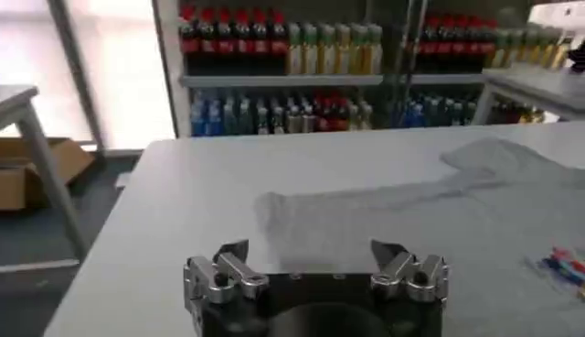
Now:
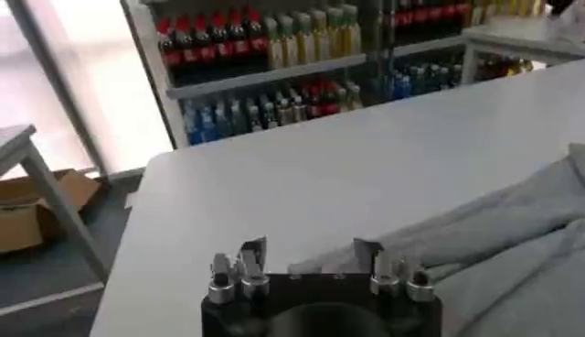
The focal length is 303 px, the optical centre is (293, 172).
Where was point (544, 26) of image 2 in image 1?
[562, 80]
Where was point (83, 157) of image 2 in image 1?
[82, 129]
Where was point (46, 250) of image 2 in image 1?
[27, 217]
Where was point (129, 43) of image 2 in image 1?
[149, 23]
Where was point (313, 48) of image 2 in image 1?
[332, 61]
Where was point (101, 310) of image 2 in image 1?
[63, 299]
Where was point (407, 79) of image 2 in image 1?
[419, 108]
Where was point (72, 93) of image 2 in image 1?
[84, 63]
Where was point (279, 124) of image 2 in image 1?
[285, 130]
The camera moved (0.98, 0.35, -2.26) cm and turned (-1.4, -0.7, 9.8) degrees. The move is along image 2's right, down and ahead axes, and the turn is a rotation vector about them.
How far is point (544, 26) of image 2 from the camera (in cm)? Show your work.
In image 1: (562, 80)
Lens distortion: small
Corrected for the turn = (562, 80) rotated by (1.4, 0.7, -9.8) degrees = (551, 25)
Disparity in x = 551 - 544 = 7 px, too small to triangulate
Depth by eye ≈ 112.2 cm
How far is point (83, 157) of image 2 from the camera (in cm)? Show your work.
In image 1: (82, 129)
Lens distortion: small
Corrected for the turn = (82, 129) rotated by (1.4, 0.7, -9.8) degrees = (82, 158)
Disparity in x = 82 - 83 = -1 px, too small to triangulate
Depth by eye ≈ 193.1 cm
